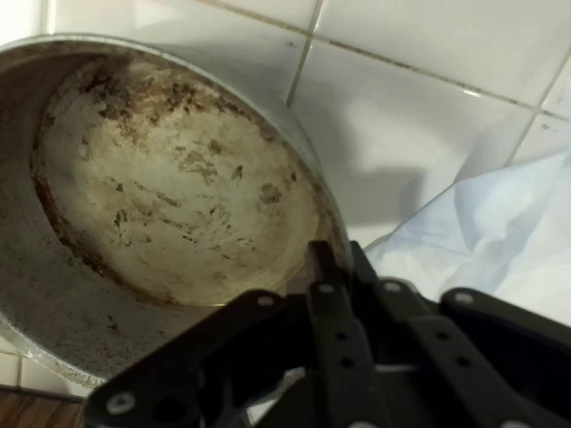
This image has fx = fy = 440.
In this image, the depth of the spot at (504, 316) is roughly one hundred sixteen millimetres.
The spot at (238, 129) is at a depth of one hundred eighty-eight millimetres.
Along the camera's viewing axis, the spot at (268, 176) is one hundred ninety-five millimetres out.
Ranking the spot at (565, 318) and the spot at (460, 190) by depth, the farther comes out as the spot at (565, 318).
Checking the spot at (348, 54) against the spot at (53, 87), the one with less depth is the spot at (53, 87).
